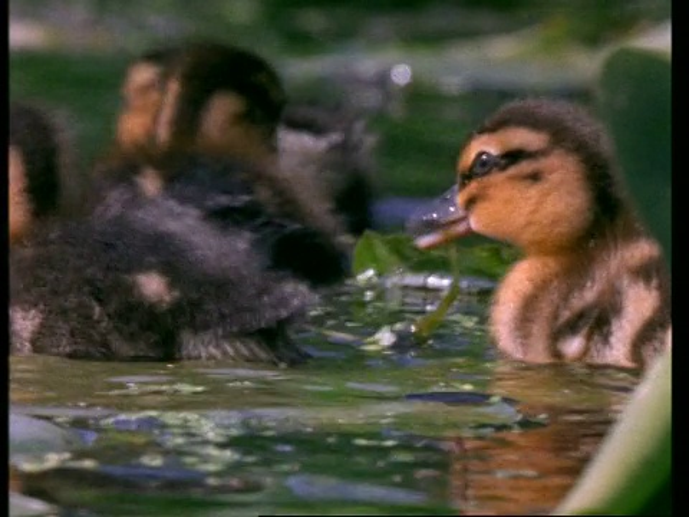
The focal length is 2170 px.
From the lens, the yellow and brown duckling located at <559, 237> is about 0.58m away.
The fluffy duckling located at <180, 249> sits 0.58m from the camera.
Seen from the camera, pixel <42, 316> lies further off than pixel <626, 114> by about 0.18m.
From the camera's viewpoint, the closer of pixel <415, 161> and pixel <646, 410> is pixel <646, 410>.
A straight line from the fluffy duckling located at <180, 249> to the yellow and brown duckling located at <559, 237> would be 0.10m long.
